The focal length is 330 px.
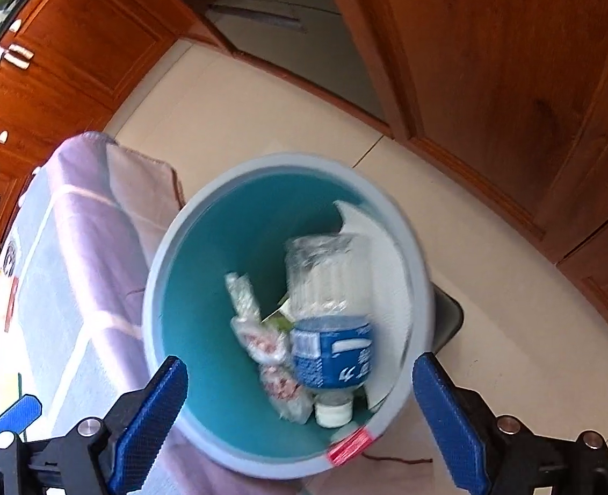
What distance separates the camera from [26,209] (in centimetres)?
37.8

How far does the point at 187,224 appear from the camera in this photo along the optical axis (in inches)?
10.93

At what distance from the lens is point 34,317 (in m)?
0.28

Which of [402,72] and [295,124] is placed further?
[295,124]

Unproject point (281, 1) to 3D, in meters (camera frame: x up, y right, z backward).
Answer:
(0.373, -0.032, -0.398)

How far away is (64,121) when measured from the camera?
102.3cm

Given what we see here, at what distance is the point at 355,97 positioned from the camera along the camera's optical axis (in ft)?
1.92

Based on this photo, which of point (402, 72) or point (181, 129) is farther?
point (181, 129)

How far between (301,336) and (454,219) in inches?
18.35

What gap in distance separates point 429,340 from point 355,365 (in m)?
0.08

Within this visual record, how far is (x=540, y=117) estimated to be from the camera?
0.23m

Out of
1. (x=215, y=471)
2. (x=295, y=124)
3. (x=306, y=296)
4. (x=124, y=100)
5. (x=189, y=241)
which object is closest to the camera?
(x=215, y=471)

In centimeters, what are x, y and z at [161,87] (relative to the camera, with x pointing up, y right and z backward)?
(67.9, -58.6, -117.8)

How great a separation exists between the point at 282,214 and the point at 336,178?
0.10m

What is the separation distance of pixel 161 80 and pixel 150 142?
0.36 metres

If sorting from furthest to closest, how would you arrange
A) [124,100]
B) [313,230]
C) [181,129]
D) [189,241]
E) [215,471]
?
[124,100]
[181,129]
[313,230]
[189,241]
[215,471]

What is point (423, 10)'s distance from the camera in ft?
0.77

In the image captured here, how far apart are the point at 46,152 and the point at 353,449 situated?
150.9 centimetres

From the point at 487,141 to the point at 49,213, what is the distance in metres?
0.54

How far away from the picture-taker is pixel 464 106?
1.085 ft

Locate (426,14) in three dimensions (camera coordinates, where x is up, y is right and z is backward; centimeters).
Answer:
(22.0, 11.3, -23.8)

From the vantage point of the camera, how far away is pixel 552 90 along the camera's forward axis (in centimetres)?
19.1

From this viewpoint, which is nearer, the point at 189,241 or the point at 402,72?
the point at 189,241
